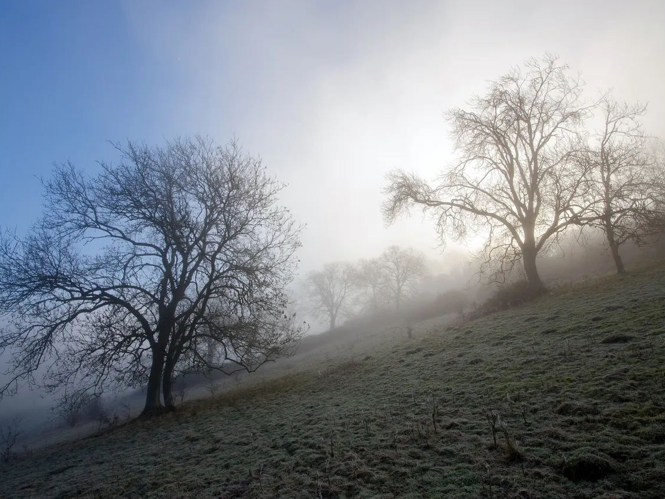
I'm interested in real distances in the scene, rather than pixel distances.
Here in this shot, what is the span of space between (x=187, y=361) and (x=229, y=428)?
6545 millimetres

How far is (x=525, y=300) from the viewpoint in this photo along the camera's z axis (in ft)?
51.4

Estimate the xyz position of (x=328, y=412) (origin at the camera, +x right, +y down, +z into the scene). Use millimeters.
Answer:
(-78, 3733, 7655)

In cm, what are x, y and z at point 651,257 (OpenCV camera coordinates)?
(1819, 46, 1887)

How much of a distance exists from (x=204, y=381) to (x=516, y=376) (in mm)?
29880

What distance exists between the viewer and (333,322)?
60.9m

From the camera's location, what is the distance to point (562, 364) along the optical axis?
6.49 m

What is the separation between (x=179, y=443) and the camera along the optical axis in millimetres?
8293

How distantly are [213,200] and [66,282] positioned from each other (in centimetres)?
603

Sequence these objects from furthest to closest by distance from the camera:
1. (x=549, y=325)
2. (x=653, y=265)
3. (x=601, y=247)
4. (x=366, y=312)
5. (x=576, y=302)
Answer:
(x=366, y=312)
(x=601, y=247)
(x=653, y=265)
(x=576, y=302)
(x=549, y=325)

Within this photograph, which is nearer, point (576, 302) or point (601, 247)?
point (576, 302)

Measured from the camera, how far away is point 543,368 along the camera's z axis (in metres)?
6.57

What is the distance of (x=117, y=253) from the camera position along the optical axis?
44.0 ft

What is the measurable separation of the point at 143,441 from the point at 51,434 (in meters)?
14.7

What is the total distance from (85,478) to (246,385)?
9.58 metres

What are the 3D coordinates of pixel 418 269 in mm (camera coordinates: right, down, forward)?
(14481, 3424, 55919)

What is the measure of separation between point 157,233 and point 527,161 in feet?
59.7

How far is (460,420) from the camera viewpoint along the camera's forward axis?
209 inches

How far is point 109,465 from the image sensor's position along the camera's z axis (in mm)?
7791

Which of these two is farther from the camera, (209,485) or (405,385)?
(405,385)

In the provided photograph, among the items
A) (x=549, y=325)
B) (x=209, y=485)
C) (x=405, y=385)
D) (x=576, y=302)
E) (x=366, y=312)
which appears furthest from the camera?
(x=366, y=312)

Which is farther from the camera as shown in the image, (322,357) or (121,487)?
(322,357)

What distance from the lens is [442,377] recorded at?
7.96 meters
